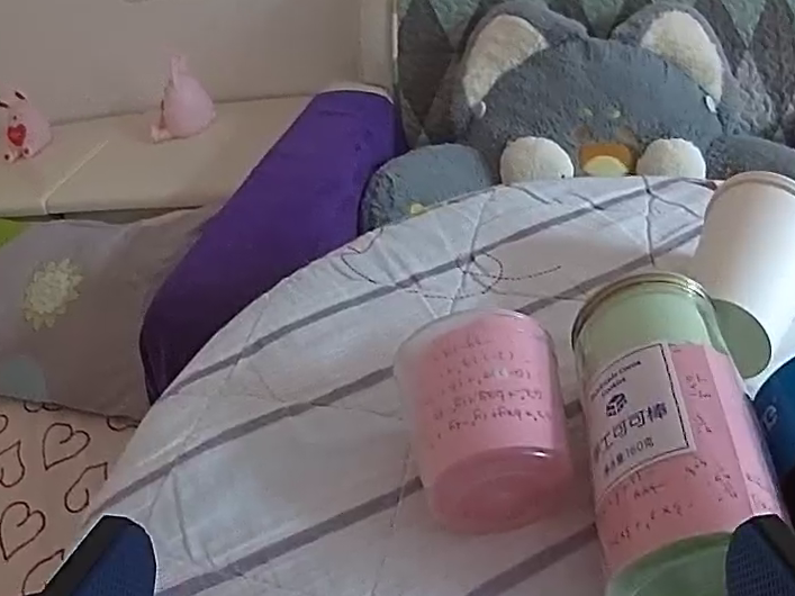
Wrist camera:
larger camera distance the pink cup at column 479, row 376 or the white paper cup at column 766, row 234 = the white paper cup
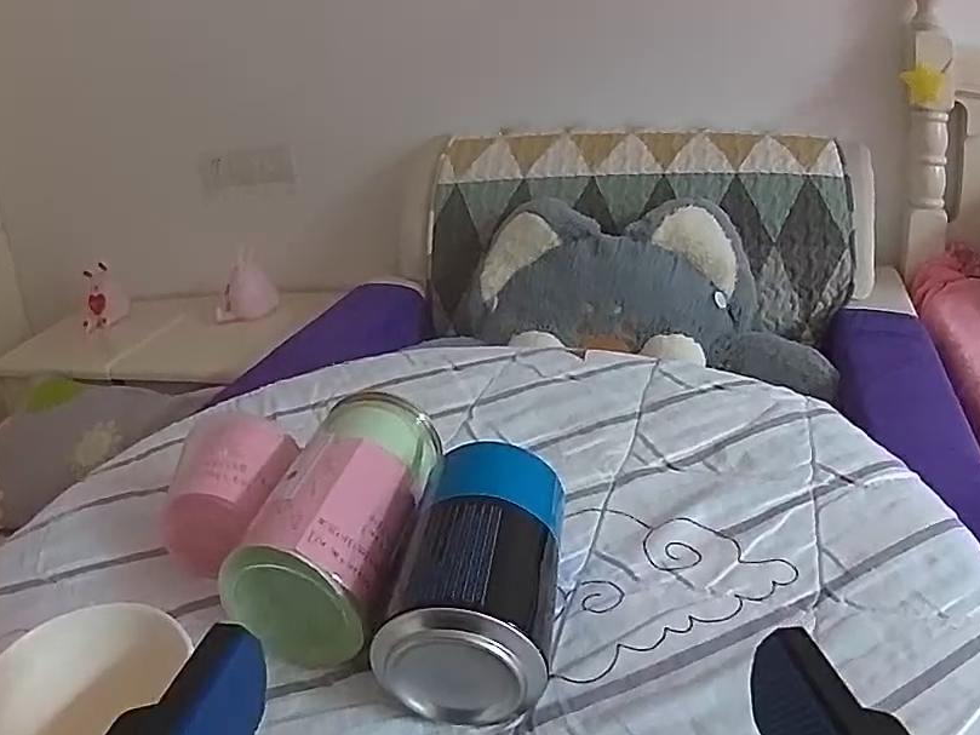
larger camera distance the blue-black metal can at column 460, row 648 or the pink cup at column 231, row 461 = the pink cup
